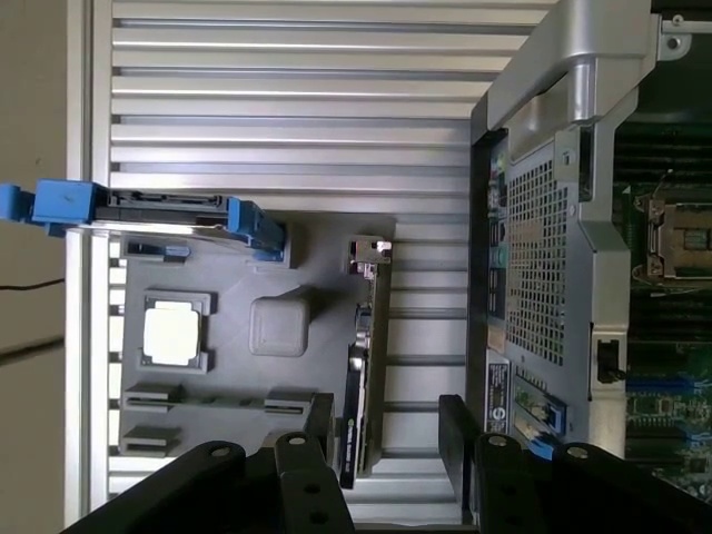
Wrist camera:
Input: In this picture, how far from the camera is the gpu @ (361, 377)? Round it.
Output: Approximately 29 cm
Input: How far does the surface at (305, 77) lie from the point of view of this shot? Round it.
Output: Approximately 36 cm
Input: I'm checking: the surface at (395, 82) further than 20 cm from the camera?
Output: Yep
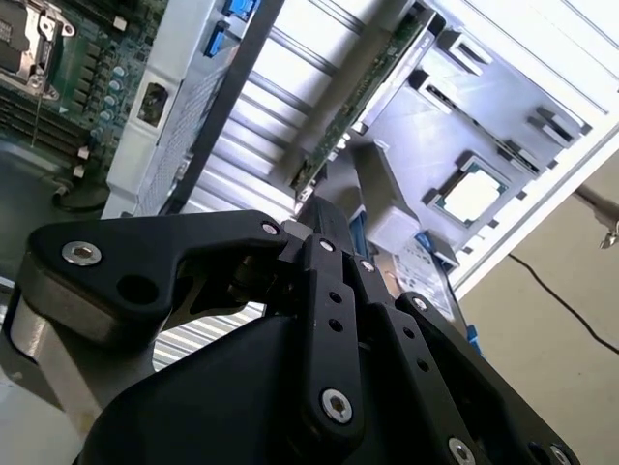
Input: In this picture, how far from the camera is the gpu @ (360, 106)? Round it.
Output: Approximately 27 cm
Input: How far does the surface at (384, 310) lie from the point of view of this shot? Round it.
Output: Approximately 10 cm
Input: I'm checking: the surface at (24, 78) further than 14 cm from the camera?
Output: Yep
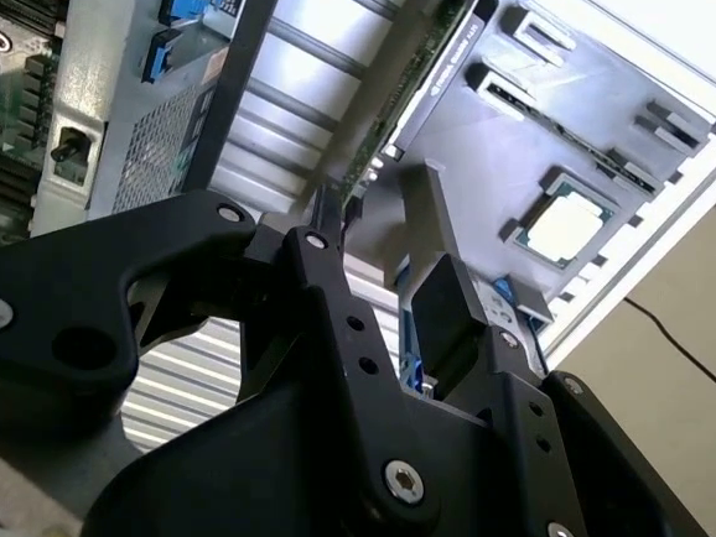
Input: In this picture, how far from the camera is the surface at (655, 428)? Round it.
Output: Approximately 169 cm
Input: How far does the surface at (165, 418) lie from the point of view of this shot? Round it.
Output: Approximately 49 cm
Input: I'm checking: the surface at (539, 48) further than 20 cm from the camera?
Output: Yep
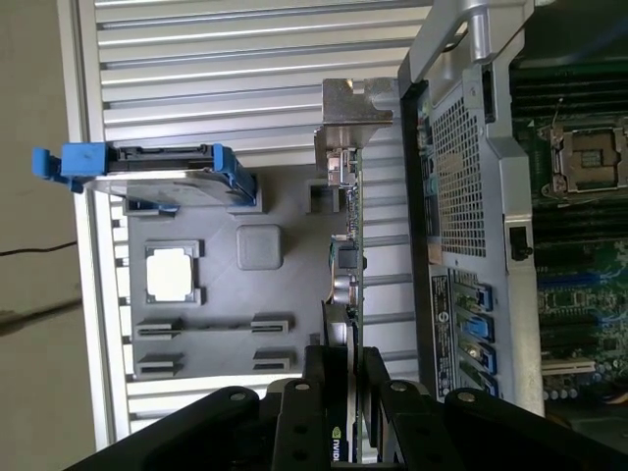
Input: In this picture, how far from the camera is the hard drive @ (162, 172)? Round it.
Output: Approximately 24 cm
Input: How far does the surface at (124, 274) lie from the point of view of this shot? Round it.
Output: Approximately 39 cm
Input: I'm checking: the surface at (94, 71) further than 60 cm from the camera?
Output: Nope
